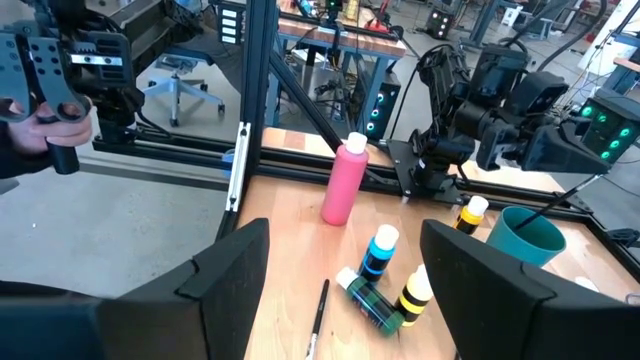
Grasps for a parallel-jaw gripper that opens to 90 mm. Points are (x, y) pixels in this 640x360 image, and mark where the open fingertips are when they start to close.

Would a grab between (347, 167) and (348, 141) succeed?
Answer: Yes

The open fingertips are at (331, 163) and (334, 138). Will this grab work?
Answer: No

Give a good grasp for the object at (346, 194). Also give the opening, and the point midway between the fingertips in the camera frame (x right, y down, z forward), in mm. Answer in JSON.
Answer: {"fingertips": [[338, 140], [375, 168]], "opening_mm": 84, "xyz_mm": [57, -36, 494]}

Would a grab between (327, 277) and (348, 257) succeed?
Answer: No

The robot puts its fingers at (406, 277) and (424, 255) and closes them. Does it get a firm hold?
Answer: No

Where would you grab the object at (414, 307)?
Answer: [[389, 282], [445, 299]]

